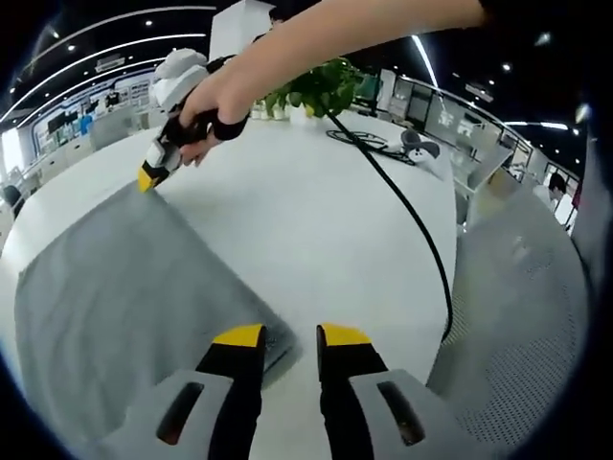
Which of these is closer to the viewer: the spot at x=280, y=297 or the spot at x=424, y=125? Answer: spot at x=280, y=297
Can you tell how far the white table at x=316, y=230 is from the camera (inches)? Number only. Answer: 9.5
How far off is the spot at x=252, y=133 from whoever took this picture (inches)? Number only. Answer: 21.5
